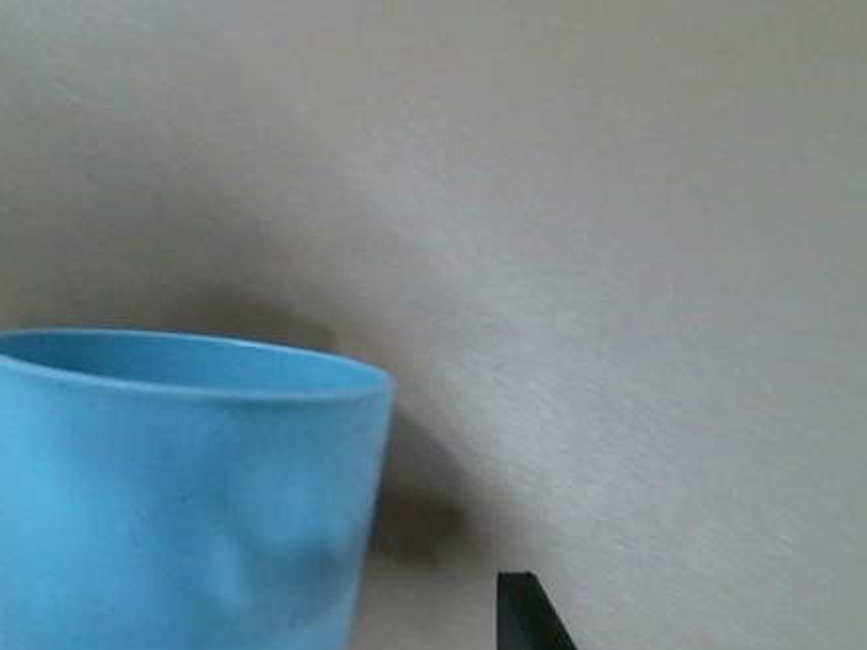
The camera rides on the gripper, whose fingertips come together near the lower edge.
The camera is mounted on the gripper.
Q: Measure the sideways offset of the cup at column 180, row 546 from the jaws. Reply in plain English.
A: Seen from the wrist camera, the cup at column 180, row 546 is offset from the fingertips by 1.5 centimeters left.
